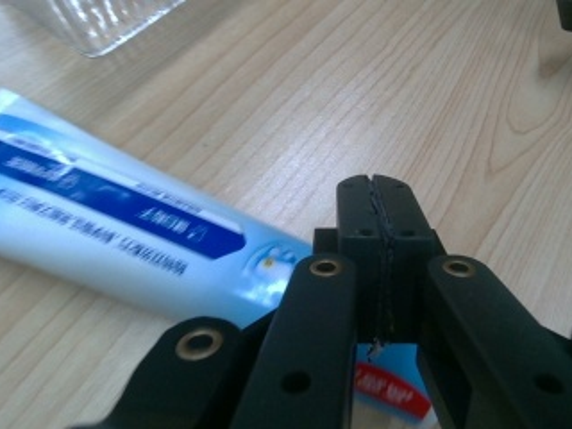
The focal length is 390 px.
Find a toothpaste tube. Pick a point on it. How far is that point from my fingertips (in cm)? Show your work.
Where the fingertips would meet: pixel (379, 221), depth ≈ 11.2 cm
Toothpaste tube: pixel (77, 211), depth ≈ 11.6 cm
Forward = object depth − fingertip depth = 11.6 − 11.2 = 0.4 cm
Right of the fingertips ≈ -9.0 cm
Down from the fingertips ≈ -0.3 cm
Straight-line distance = √(forward² + right² + down²) = √(0.4² + (-9.0)² + (-0.3)²) = 9.0 cm
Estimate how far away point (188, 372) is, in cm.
5.4
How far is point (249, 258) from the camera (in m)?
0.109
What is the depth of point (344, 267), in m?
0.077
